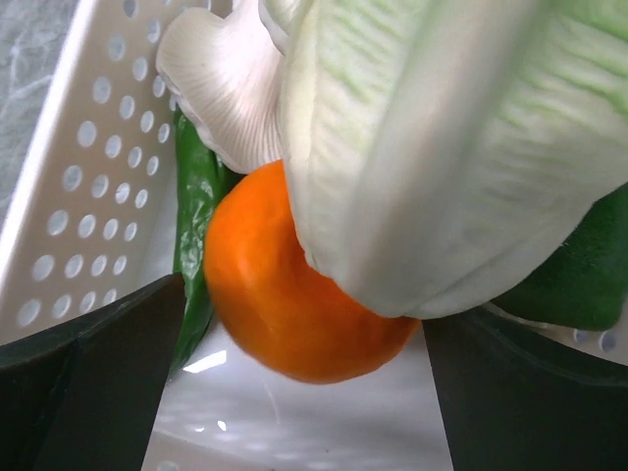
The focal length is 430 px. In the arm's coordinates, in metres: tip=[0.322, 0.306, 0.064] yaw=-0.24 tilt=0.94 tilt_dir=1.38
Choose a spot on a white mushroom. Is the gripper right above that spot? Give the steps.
White mushroom: at (218, 58)
Going straight down, the gripper lands at: (300, 286)
Error right in the image ≈ -0.031 m
Error up in the image ≈ 0.083 m
Image right, in the arm's axes = (cos(yaw), sin(yaw)) = (cos(-0.24), sin(-0.24)) = (0.971, -0.238)
Image up, in the arm's axes = (-sin(yaw), cos(yaw)) = (0.238, 0.971)
Move = error right * image right + error up * image up = -0.031 * (0.971, -0.238) + 0.083 * (0.238, 0.971) = (-0.010, 0.088) m
New position = tip + move = (0.322, 0.306) + (-0.010, 0.088) = (0.312, 0.394) m
Length of the move = sqrt((-0.010)^2 + 0.088^2) = 0.089 m
Lined up (within 0.02 m)? 0.089 >= 0.02, so no
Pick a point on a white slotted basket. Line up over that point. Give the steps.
White slotted basket: at (84, 247)
Going straight down, the gripper lands at: (300, 286)
Error right in the image ≈ -0.074 m
Error up in the image ≈ 0.014 m
Image right, in the arm's axes = (cos(yaw), sin(yaw)) = (cos(-0.24), sin(-0.24)) = (0.971, -0.238)
Image up, in the arm's axes = (-sin(yaw), cos(yaw)) = (0.238, 0.971)
Move = error right * image right + error up * image up = -0.074 * (0.971, -0.238) + 0.014 * (0.238, 0.971) = (-0.069, 0.031) m
New position = tip + move = (0.322, 0.306) + (-0.069, 0.031) = (0.253, 0.337) m
Length of the move = sqrt((-0.069)^2 + 0.031^2) = 0.076 m
Lined up already (within 0.02 m)? 0.076 >= 0.02, so no
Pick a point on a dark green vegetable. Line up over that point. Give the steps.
Dark green vegetable: at (573, 291)
Going straight down, the gripper lands at: (300, 286)
Error right in the image ≈ 0.091 m
Error up in the image ≈ -0.001 m
Image right, in the arm's axes = (cos(yaw), sin(yaw)) = (cos(-0.24), sin(-0.24)) = (0.971, -0.238)
Image up, in the arm's axes = (-sin(yaw), cos(yaw)) = (0.238, 0.971)
Move = error right * image right + error up * image up = 0.091 * (0.971, -0.238) + (-0.001) * (0.238, 0.971) = (0.088, -0.023) m
New position = tip + move = (0.322, 0.306) + (0.088, -0.023) = (0.410, 0.283) m
Length of the move = sqrt(0.088^2 + (-0.023)^2) = 0.091 m
Lined up already (within 0.02 m)? 0.091 >= 0.02, so no
